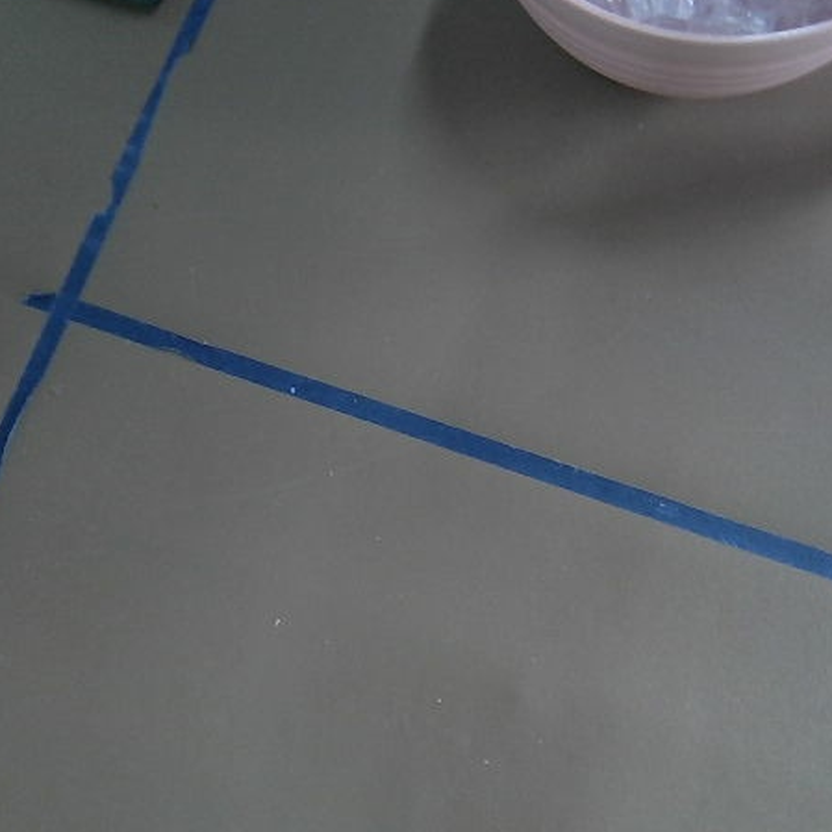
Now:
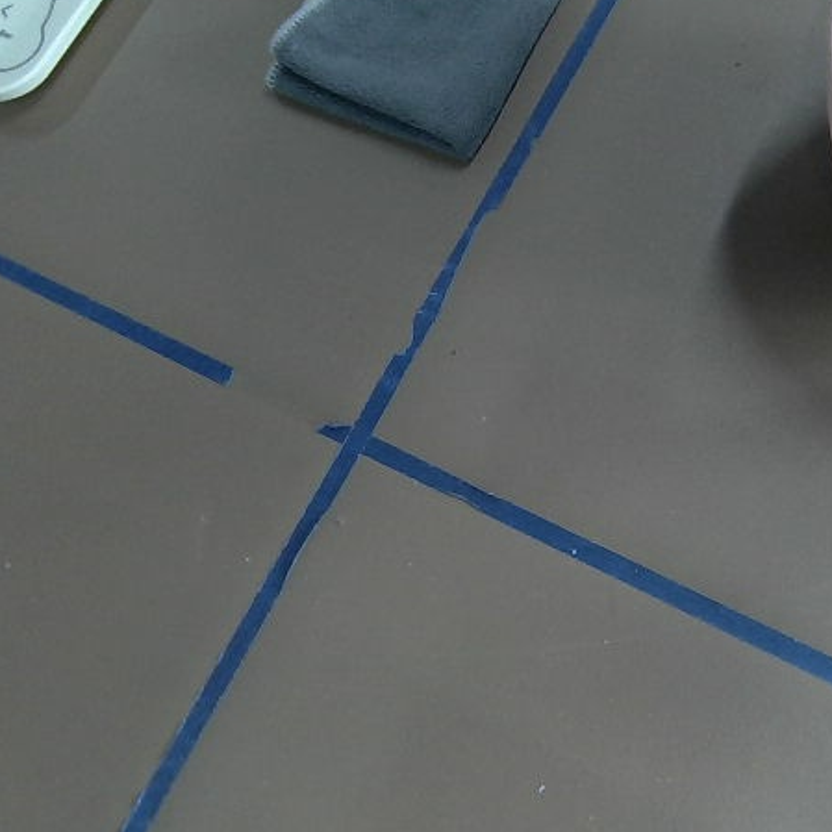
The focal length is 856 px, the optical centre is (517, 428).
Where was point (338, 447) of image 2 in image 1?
[45, 316]
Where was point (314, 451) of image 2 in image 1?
[20, 323]
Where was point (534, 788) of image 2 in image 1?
[270, 622]
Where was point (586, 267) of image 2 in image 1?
[285, 104]
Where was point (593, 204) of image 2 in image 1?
[289, 38]
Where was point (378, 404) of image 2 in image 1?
[83, 268]
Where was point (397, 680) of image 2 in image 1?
[126, 539]
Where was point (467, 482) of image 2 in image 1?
[181, 335]
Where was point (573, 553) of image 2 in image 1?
[292, 392]
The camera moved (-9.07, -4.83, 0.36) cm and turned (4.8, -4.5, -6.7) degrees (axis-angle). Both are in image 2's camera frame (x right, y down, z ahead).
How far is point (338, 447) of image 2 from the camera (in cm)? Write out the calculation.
Same point in image 1: (45, 316)
Lens distortion: small
Corrected for the turn = (45, 316) rotated by (-4.8, 4.5, 6.7) degrees = (144, 343)
Shift in x = 144 − 338 = -194 px
Pixels from centre = 144 − 517 = -373 px
Depth = (focal length × move right − pixels from centre × move ahead) ÷ shift = (856 × (-9.07) − (-373) × 0.36) ÷ (-194) = (-7763.92 − (-134.28)) ÷ (-194) = -7629.64 ÷ (-194) = 39.3 cm
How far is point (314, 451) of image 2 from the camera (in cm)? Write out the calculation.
Same point in image 1: (20, 323)
Lens distortion: small
Corrected for the turn = (20, 323) rotated by (-4.8, 4.5, 6.7) degrees = (121, 347)
Shift in x = 121 − 314 = -193 px
Pixels from centre = 121 − 517 = -396 px
Depth = (focal length × move right − pixels from centre × move ahead) ÷ shift = (856 × (-9.07) − (-396) × 0.36) ÷ (-193) = (-7763.92 − (-142.56)) ÷ (-193) = -7621.36 ÷ (-193) = 39.5 cm
